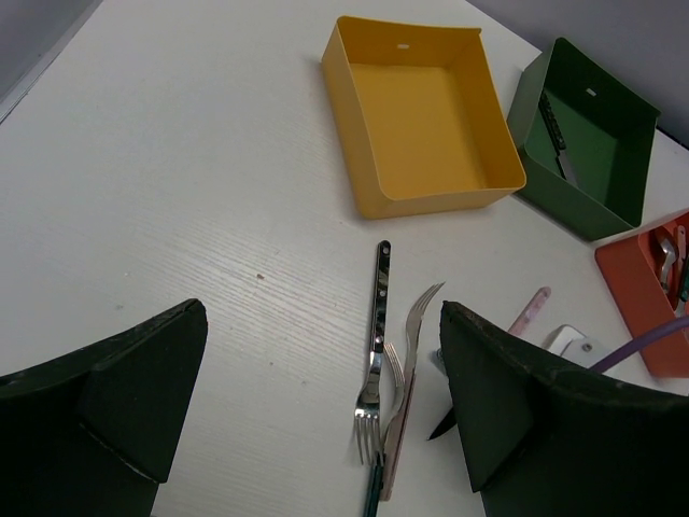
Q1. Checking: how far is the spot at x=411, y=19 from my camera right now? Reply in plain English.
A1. 54.6 cm.

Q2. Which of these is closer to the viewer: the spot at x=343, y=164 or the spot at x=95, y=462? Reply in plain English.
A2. The spot at x=95, y=462 is nearer.

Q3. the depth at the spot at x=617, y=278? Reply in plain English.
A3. Depth: 52.4 cm.

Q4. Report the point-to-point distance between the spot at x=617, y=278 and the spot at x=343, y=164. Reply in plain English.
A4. ~37.3 cm

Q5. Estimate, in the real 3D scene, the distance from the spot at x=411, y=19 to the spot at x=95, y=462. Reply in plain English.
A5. Estimated: 60.2 cm.

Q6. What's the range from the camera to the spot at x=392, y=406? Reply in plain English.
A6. 40.1 cm.

